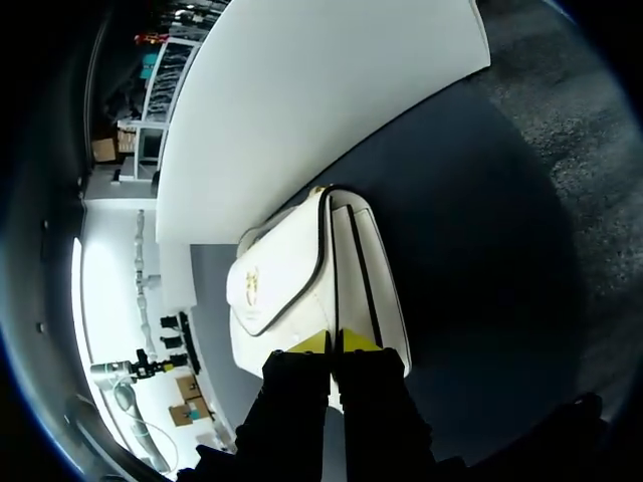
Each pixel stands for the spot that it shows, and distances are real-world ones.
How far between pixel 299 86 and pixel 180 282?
845mm

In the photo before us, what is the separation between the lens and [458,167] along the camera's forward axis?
11.4cm

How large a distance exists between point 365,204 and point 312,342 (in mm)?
105

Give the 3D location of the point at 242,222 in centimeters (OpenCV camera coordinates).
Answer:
(-11.6, -3.5, 25.7)

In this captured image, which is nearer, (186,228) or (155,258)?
(186,228)

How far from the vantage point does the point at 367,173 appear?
0.542 ft

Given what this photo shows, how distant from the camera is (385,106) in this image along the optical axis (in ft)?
0.433

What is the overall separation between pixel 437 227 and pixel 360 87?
0.352 feet

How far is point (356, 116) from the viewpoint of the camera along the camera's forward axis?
5.49 inches

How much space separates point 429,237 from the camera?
0.434 ft

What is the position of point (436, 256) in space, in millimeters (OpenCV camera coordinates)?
(69, 5, 129)

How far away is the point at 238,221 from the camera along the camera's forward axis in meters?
0.252

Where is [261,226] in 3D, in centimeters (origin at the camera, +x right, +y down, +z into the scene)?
(-9.3, -3.0, 26.8)

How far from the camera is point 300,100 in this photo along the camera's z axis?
11.3 centimetres

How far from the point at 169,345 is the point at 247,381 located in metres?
2.023

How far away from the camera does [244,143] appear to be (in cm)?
13.5

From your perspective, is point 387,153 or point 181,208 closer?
point 387,153

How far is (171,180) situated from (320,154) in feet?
0.445

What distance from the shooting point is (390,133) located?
148mm

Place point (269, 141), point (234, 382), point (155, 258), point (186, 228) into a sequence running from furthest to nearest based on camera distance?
point (155, 258) → point (234, 382) → point (186, 228) → point (269, 141)

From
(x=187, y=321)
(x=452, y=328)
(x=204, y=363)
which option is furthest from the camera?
(x=187, y=321)
